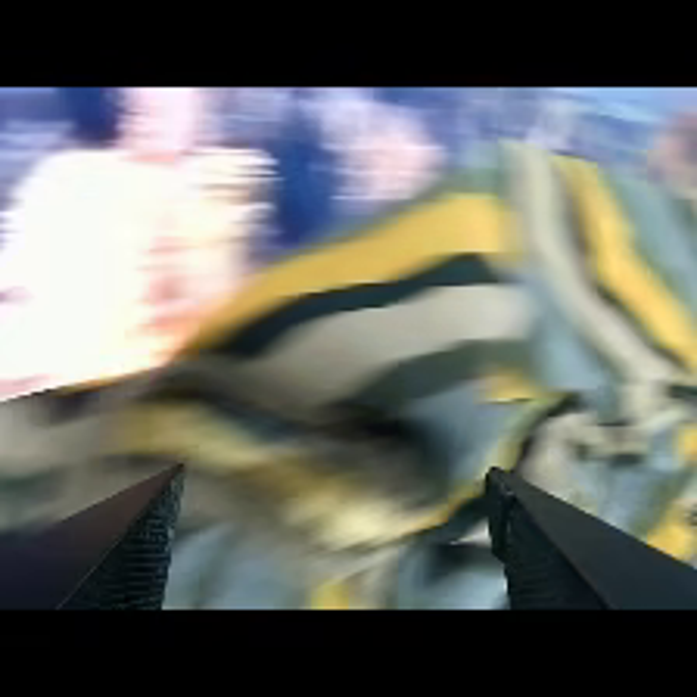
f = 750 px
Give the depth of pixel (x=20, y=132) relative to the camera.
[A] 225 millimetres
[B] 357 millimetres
A
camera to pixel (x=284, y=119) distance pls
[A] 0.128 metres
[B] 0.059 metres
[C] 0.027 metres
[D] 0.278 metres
D
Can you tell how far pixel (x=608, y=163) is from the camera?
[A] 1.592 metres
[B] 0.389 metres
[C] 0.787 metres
B
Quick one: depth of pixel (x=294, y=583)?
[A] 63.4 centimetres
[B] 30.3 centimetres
B
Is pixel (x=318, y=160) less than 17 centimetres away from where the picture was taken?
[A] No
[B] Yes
A
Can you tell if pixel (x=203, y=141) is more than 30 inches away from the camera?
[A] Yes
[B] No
B
